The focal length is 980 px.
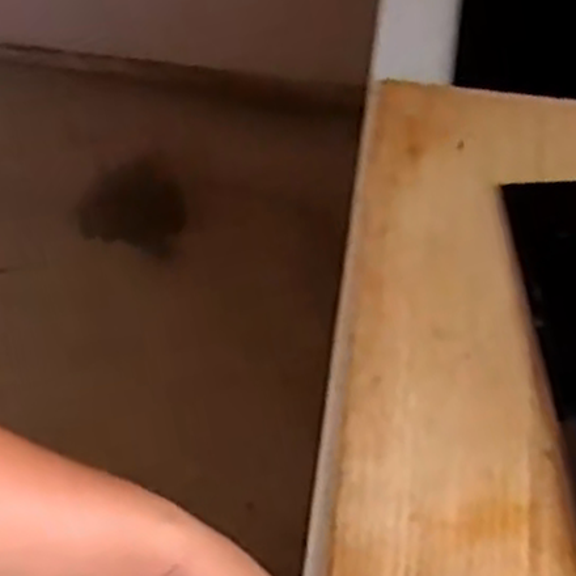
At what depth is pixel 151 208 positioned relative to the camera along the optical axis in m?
1.54

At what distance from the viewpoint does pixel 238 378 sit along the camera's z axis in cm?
142.6

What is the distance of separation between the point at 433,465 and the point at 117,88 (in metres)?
1.22

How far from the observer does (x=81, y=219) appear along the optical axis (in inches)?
61.06

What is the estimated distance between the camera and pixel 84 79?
1.67 m

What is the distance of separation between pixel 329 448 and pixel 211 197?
97.7 cm

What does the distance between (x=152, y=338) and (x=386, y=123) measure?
85.9 centimetres

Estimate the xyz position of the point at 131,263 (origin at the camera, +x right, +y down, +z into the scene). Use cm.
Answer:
(-24.0, -3.6, 152.4)

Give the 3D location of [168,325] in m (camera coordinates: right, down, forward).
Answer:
(-0.181, 0.057, 1.486)

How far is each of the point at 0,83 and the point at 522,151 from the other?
4.026 ft

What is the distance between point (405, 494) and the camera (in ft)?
1.85

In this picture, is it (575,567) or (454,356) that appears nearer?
(575,567)

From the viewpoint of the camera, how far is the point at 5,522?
404 mm

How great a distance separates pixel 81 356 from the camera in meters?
1.48

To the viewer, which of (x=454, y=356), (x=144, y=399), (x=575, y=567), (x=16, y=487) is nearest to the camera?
(x=16, y=487)

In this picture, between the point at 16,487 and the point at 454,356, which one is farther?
the point at 454,356

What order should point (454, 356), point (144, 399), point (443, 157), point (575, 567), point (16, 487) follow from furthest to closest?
point (144, 399) > point (443, 157) > point (454, 356) > point (575, 567) > point (16, 487)

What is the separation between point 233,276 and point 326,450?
2.964 feet

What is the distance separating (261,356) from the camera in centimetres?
143.0

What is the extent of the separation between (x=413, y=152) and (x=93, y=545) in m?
0.37

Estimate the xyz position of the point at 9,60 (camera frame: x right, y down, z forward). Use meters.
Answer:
(-0.465, -0.378, 1.692)

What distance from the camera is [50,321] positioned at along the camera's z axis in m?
1.52

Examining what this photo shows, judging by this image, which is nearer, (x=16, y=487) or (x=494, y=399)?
(x=16, y=487)
